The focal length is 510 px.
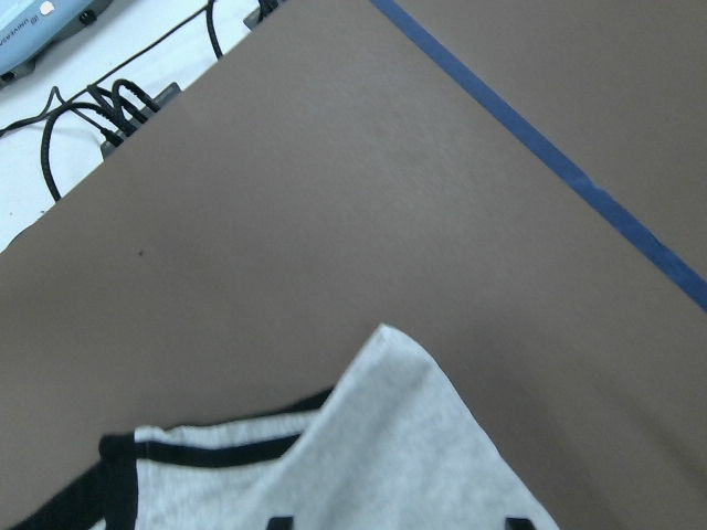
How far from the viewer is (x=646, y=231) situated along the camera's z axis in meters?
0.241

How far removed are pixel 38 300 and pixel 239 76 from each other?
19.6cm

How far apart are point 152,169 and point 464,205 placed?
20.3 cm

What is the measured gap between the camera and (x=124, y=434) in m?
0.281

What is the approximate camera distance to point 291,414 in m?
0.259

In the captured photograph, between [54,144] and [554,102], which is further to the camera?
[54,144]

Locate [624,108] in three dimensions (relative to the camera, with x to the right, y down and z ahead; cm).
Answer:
(13.7, -7.9, 25.9)

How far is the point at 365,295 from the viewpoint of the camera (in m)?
0.272

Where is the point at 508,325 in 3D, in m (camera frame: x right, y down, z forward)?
(0.074, 0.030, 0.247)

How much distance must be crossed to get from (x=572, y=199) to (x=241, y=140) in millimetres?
197

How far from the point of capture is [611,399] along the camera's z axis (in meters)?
0.227

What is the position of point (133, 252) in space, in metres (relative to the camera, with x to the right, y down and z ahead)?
(-0.139, -0.007, 0.321)

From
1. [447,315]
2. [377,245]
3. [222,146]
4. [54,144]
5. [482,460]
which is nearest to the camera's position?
[482,460]

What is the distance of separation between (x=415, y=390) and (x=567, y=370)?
7.0 centimetres

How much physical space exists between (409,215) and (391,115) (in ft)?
0.208

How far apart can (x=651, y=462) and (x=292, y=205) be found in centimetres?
21.7

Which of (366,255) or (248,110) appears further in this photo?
(248,110)

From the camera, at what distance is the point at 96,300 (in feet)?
1.045

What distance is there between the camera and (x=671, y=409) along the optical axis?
220 mm

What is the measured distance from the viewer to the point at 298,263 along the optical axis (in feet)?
0.944

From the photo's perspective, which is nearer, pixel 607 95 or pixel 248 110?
pixel 607 95

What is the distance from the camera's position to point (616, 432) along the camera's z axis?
0.732 feet

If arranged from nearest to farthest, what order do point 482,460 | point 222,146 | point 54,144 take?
point 482,460 < point 222,146 < point 54,144
